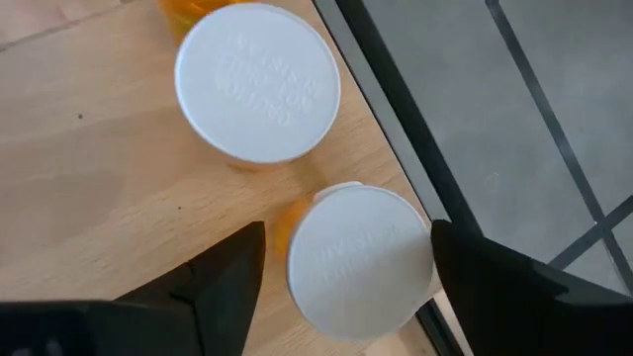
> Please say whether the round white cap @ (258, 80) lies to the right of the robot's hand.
no
